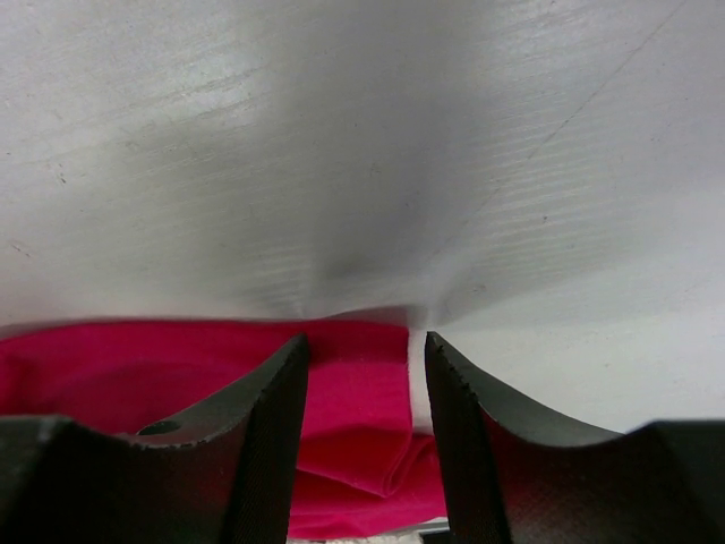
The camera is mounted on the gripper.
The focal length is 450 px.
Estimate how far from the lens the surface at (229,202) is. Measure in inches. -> 4.5
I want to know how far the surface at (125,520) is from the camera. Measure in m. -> 0.046
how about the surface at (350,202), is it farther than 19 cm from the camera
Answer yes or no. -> No
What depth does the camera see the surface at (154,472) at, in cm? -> 4.7
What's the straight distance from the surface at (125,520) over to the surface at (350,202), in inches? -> 3.3
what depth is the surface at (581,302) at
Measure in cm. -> 14.6
